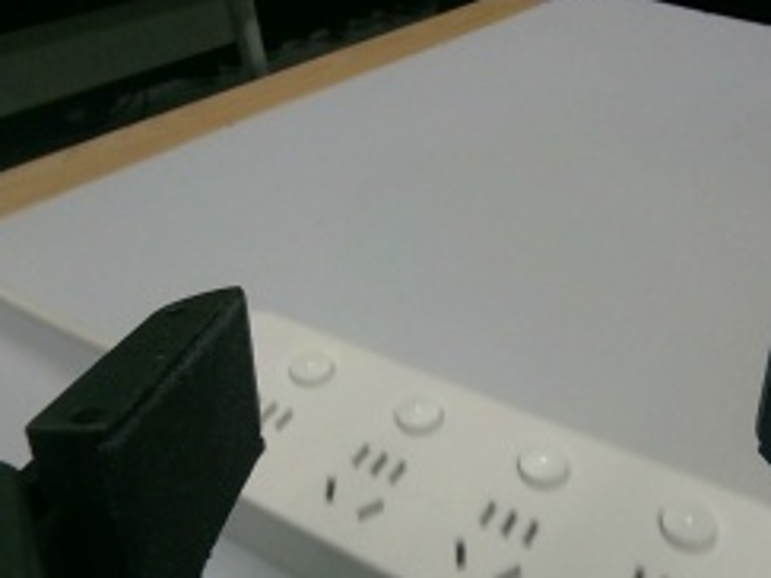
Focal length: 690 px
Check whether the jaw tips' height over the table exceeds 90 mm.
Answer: yes
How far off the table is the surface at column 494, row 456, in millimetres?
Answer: 30 mm
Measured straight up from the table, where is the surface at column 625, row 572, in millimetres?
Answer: 30 mm
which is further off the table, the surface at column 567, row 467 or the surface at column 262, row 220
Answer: the surface at column 567, row 467
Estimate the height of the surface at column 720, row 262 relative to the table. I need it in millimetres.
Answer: 0 mm
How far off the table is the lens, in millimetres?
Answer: 187 mm
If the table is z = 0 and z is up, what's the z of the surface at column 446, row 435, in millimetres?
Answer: 30 mm
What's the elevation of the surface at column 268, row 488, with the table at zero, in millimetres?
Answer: 30 mm
